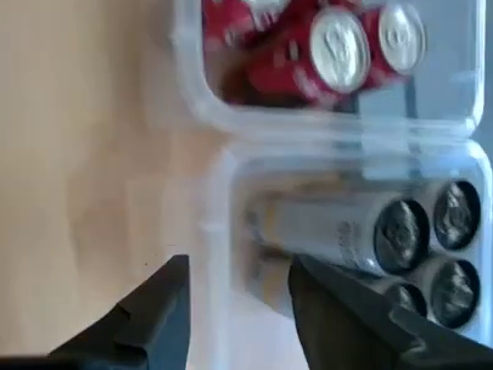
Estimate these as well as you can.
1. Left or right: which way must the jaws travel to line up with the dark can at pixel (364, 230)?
Right, judging by the image.
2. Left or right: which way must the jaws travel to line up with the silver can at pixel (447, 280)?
Right, judging by the image.
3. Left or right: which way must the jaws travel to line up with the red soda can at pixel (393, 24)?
Right, judging by the image.
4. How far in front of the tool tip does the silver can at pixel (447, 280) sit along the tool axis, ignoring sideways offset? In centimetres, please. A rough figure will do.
Estimated 16 cm.
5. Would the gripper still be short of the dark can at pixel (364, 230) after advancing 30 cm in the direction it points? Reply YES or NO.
NO
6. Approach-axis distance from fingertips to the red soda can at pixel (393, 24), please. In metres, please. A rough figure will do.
Approximately 0.22 m.
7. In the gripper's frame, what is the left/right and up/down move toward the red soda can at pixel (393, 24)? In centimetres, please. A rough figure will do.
You'd move 13 cm to the right and 8 cm up.
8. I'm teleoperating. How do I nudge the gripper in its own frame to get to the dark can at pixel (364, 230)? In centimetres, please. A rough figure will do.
The hand-frame displacement from the fingertips to the dark can at pixel (364, 230) is 10 cm to the right, 5 cm down and 15 cm forward.
